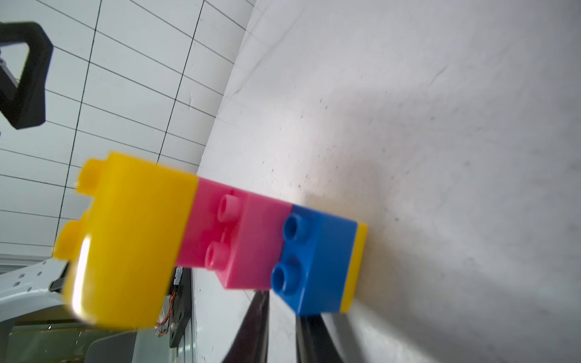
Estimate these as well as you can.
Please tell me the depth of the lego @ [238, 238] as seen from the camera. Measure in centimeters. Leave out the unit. 7.0
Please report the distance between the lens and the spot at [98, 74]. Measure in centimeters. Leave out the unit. 45.2
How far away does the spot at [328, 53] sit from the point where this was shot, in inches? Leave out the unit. 5.7
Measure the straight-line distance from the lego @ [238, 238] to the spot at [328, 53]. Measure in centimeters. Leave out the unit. 13.6
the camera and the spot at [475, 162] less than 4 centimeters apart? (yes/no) no
